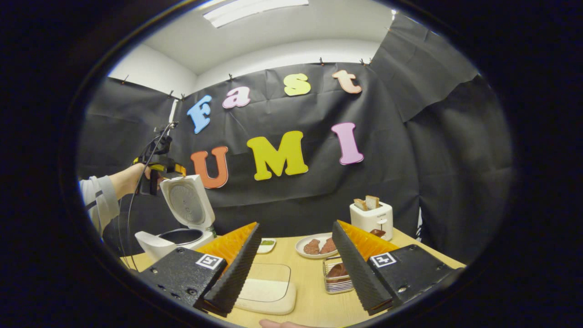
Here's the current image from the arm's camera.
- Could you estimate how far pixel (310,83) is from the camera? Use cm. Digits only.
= 95.0
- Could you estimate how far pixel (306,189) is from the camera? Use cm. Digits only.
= 89.1
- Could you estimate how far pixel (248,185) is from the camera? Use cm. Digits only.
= 92.0
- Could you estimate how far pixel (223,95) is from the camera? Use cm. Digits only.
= 96.7
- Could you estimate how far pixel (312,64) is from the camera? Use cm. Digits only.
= 96.2
